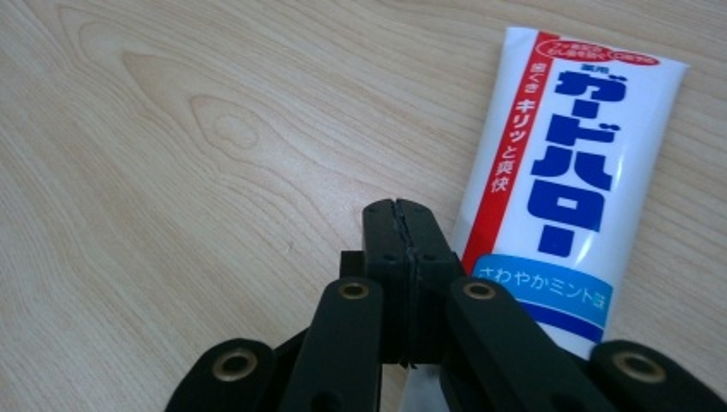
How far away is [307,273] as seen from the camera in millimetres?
128

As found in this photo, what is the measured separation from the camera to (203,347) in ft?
0.408

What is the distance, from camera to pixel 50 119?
17.9 centimetres

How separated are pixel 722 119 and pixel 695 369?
0.274 feet

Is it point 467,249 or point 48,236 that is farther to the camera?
point 48,236

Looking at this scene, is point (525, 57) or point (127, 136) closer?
point (525, 57)

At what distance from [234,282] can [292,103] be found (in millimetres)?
77

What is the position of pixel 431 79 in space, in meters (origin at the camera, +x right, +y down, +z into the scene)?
(0.028, -0.051, 0.151)

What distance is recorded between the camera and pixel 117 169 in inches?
6.32

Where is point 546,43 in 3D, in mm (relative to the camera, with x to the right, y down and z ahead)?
(64, -57, 130)

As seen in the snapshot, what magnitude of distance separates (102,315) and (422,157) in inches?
5.16

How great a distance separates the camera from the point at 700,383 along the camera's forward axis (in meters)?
0.052

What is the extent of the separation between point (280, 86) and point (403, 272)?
11.7cm

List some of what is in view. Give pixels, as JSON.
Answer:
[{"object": "tube", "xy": [566, 181]}]

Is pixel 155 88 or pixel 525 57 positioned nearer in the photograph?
pixel 525 57

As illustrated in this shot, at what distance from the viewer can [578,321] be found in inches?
3.29

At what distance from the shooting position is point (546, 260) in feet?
0.336

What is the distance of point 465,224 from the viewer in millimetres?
107
